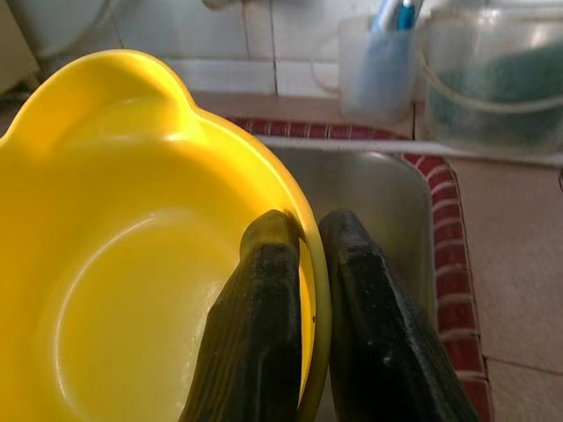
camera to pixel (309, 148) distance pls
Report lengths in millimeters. 312
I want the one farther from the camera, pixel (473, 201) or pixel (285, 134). pixel (285, 134)
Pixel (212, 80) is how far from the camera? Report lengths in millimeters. 411
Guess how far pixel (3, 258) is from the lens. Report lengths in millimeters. 129
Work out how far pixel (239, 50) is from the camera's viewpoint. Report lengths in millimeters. 382
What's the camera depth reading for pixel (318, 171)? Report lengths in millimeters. 327
